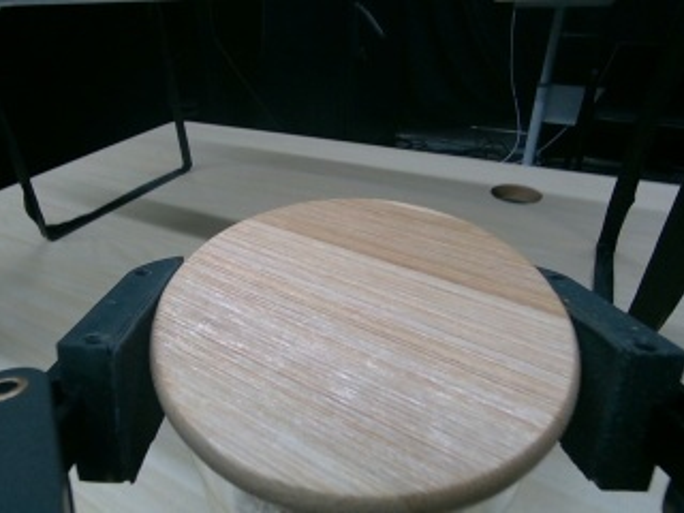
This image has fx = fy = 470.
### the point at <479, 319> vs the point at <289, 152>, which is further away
the point at <289, 152>

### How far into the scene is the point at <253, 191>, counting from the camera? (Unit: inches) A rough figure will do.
approximately 20 inches

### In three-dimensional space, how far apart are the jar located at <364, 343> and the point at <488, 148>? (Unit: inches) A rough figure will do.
approximately 96 inches

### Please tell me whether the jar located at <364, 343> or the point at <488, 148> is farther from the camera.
the point at <488, 148>

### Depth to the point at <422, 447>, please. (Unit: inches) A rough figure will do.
approximately 2 inches

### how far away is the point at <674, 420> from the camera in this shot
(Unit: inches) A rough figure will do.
approximately 3 inches

